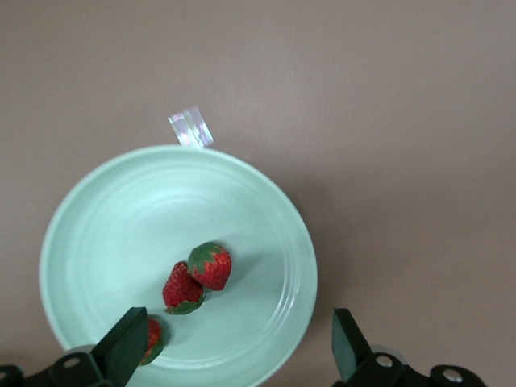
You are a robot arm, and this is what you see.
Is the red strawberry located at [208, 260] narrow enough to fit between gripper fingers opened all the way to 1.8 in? yes
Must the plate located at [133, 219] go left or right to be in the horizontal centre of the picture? right
